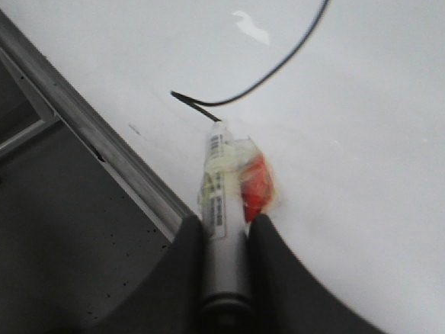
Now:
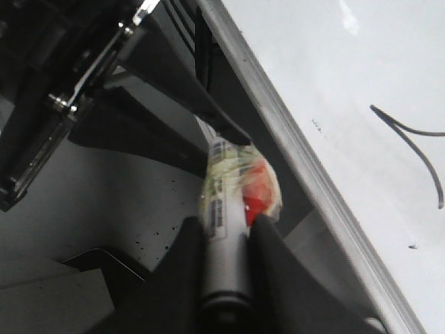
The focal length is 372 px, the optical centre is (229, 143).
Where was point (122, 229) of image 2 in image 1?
[69, 305]
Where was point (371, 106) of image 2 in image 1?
[171, 92]
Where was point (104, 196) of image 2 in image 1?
[41, 276]
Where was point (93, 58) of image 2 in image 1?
moved
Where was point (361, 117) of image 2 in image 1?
[167, 106]
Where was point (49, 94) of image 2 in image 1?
moved
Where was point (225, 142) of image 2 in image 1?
moved
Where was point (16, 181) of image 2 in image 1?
moved
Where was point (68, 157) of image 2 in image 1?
out of view
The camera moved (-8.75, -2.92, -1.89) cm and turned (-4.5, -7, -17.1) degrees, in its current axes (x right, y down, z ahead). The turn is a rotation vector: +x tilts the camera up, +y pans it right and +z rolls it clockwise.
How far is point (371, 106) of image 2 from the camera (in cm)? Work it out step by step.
Match in image 1: (171, 92)
Lens distortion: small
Without the rotation = (171, 92) rotated by (4.5, 7, 17.1) degrees = (238, 55)
Shift in x = 238 - 371 = -133 px
Pixels from centre = 238 - 229 = 9 px
Depth = (focal length * move right - pixels from centre * move ahead) / shift = (372 * (-8.75) - 9 * (-1.89)) / (-133) = (-3255 - (-17.01)) / (-133) = -3237.99 / (-133) = 24.3 cm
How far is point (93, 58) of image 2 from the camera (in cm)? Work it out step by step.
Match in image 1: it moved, so can't triangulate
Depth ~ 15.9 cm
